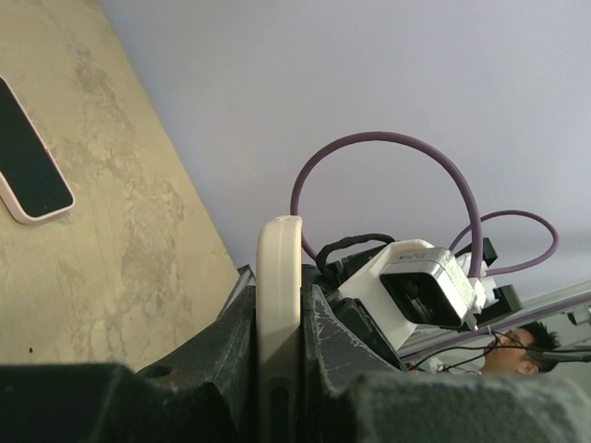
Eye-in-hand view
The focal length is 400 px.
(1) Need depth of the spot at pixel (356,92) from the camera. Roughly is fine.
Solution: 28 inches
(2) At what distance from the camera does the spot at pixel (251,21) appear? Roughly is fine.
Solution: 28 inches
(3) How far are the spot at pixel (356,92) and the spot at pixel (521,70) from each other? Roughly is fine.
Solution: 11 inches
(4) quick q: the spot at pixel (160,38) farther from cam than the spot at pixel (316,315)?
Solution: Yes
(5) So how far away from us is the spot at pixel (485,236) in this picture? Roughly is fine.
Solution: 30 inches
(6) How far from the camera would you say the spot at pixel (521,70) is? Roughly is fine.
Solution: 26 inches
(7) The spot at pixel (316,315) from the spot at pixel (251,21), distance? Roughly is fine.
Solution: 28 inches
